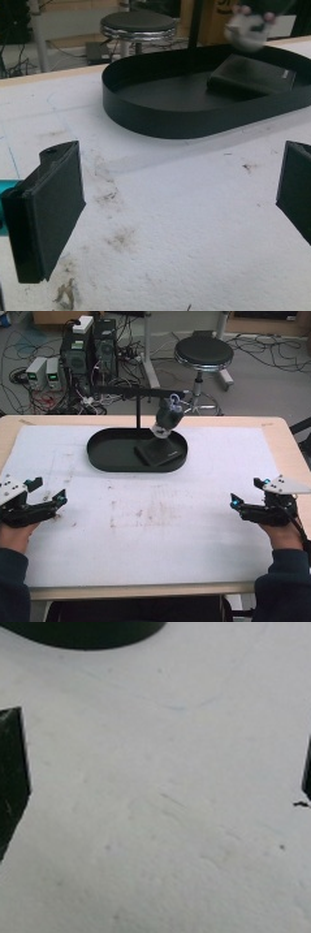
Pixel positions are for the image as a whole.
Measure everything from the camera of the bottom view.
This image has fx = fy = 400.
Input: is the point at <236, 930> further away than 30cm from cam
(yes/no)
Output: no
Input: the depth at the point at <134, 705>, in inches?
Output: 10.2in.
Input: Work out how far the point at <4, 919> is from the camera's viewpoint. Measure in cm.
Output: Maybe 16.5cm.
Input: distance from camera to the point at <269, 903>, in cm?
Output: The camera is 18.6cm from the point at <269, 903>.
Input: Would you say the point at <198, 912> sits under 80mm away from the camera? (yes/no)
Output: no
